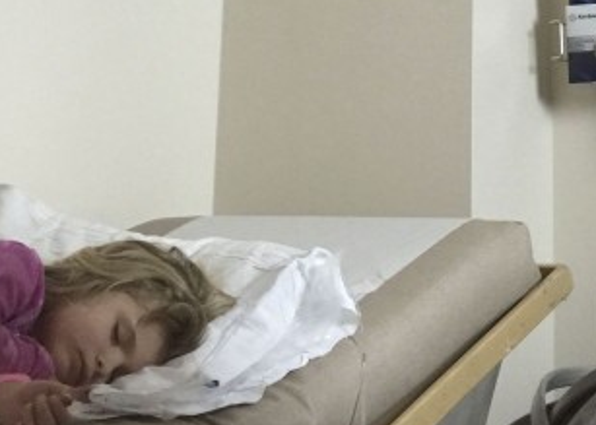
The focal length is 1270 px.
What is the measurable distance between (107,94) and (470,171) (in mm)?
614

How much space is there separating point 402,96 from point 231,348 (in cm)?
92

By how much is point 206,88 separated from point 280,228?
602 mm

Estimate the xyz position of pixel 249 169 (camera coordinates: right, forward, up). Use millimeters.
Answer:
(-82, 2195, 73)

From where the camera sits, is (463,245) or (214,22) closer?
(463,245)

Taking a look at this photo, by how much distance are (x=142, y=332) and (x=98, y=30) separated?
3.06 ft

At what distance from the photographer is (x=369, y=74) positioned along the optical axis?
6.74 ft

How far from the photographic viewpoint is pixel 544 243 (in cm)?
198

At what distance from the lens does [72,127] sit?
6.68ft

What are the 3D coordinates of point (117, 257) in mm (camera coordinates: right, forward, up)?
(-190, 1355, -48)

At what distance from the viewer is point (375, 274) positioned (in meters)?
1.45

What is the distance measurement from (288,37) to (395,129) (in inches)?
11.7

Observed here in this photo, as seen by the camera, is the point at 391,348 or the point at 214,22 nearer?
the point at 391,348

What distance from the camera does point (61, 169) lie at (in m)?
2.01

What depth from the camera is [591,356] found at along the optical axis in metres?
1.90

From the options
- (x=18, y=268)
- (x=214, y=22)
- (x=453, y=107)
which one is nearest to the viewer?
(x=18, y=268)

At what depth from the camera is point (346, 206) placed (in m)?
2.05

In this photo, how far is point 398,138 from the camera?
6.56 feet

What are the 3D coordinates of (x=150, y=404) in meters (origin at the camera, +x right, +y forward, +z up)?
(-0.13, 1.10, -0.17)

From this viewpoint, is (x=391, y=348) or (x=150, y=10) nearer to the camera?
(x=391, y=348)

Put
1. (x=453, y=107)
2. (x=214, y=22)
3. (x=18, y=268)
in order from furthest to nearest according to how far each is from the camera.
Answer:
(x=214, y=22)
(x=453, y=107)
(x=18, y=268)

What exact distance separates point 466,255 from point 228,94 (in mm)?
917

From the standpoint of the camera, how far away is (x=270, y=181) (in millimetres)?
2160
